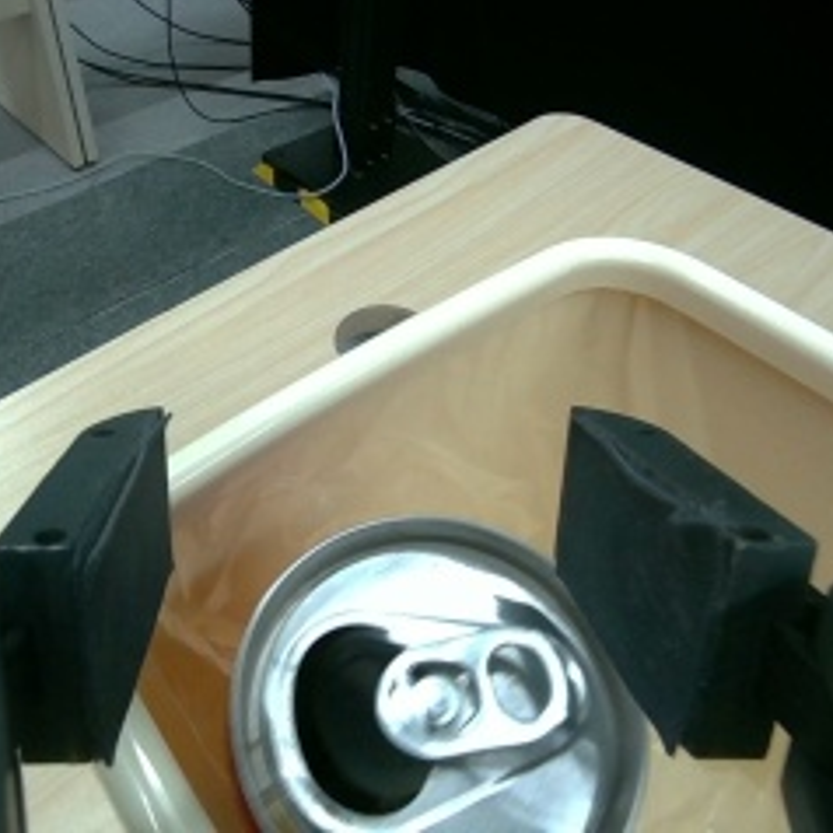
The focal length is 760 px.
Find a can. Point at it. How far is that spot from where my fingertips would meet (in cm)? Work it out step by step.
Where the fingertips would meet: pixel (376, 464), depth ≈ 11.4 cm
Can: pixel (432, 708), depth ≈ 8.0 cm
Ahead = object depth - fingertip depth = 8.0 - 11.4 = -3.4 cm
Right of the fingertips ≈ 0.3 cm
Down from the fingertips ≈ 2.4 cm
Straight-line distance = √(ahead² + right² + down²) = √((-3.4)² + 0.3² + 2.4²) = 4.2 cm
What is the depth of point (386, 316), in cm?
37.1
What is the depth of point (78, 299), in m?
1.327
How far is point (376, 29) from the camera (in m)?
1.358
